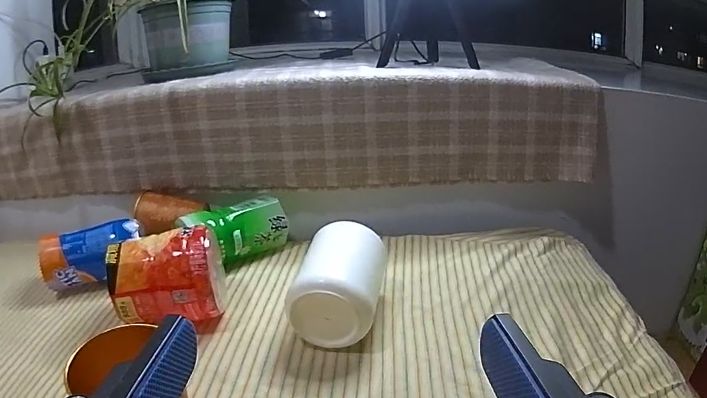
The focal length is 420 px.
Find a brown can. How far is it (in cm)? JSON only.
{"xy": [161, 208], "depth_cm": 46.0}
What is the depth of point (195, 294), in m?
0.32
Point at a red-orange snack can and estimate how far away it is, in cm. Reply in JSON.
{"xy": [165, 273], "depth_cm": 31.7}
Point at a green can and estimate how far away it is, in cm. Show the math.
Pixel: (237, 229)
Edge pixels: (227, 206), (240, 261)
Apparent span = √((240 − 227)² + (261 − 206)²) = 57 px
Actual span ≈ 6.0 cm
Distance from the camera = focal length × actual span / apparent span = 420 × 6.0 / 57 = 44.2 cm
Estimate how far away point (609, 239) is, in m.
0.52
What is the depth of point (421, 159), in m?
0.47
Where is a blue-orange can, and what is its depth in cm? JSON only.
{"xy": [87, 261], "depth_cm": 38.2}
